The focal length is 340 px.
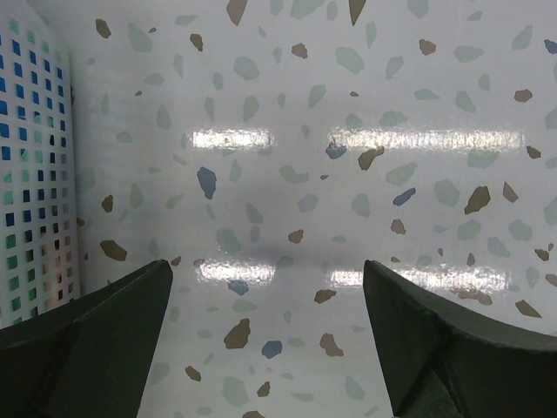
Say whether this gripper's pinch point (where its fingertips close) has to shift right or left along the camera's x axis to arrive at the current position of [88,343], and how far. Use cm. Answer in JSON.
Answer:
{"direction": "left", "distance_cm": 4.1}

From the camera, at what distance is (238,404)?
24.3 cm

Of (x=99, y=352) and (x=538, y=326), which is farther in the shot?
(x=538, y=326)

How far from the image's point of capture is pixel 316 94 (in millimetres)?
217

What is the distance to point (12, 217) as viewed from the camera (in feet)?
0.531

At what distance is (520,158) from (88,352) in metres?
0.243

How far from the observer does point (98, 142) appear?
23.2cm

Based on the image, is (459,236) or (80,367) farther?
(459,236)

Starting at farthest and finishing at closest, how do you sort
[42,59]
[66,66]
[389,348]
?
[66,66], [42,59], [389,348]

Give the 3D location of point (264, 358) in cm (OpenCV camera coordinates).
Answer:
(-1.4, 10.3, 23.8)

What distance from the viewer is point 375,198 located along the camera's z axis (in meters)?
0.220

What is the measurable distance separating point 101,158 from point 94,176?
14 mm

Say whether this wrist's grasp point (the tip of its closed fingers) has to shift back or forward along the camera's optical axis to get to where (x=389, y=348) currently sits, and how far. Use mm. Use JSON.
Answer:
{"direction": "back", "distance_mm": 36}

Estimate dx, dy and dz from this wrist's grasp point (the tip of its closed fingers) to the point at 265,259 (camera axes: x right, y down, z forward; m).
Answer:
(-0.005, 0.008, 0.082)

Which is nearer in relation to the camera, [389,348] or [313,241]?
[389,348]

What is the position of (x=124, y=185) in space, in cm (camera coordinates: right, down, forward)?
(-11.1, -1.8, 23.4)

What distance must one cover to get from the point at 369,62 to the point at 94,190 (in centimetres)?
20.4

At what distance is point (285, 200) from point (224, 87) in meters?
0.084

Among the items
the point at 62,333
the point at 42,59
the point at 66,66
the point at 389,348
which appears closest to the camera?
the point at 62,333

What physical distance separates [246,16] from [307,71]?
0.174 feet

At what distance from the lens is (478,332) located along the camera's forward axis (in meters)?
0.074

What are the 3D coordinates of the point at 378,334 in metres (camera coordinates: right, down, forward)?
(0.035, 0.045, 0.125)

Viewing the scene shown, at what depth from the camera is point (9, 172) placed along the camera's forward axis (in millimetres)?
159

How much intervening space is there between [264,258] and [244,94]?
109 millimetres

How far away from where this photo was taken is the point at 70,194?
220mm

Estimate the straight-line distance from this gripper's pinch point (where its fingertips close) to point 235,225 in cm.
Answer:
8.7

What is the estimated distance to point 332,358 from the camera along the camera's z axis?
9.18 inches
